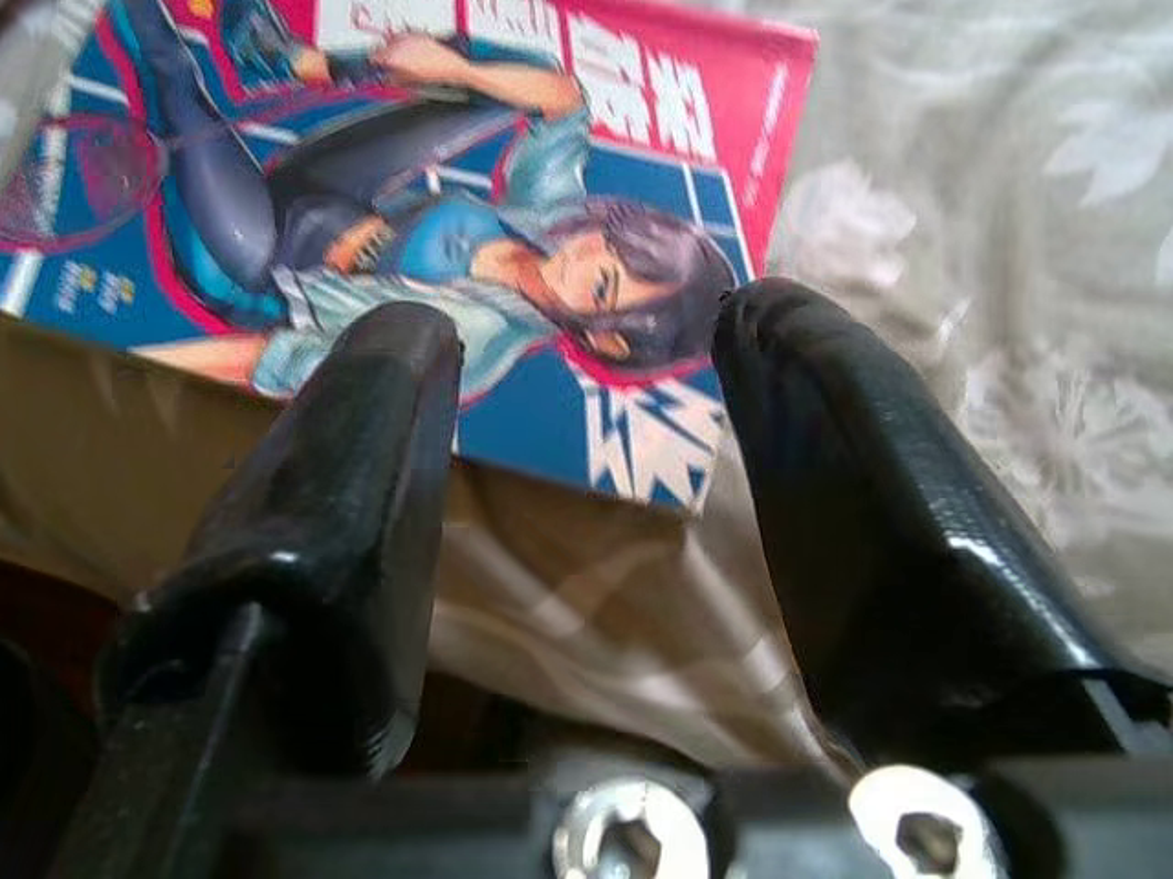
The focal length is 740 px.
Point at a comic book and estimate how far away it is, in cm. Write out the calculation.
Location: (556, 173)
Opposite edges: (50, 101), (751, 274)
Size in pixels = √((751 - 50)² + (274 - 101)²) = 722 px
Physical size ≈ 20.1 cm
Depth = focal length · physical size / size in pixels = 740 · 20.1 / 722 = 20.6 cm
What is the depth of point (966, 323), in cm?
20.3
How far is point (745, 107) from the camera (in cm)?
20.8
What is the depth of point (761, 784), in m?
0.051
